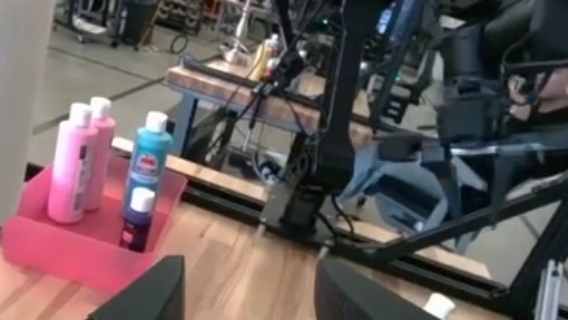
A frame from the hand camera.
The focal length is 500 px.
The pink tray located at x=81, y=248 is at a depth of 0.53m.
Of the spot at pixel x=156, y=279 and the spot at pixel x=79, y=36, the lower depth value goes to the spot at pixel x=156, y=279.
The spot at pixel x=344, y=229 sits 0.88m from the camera.
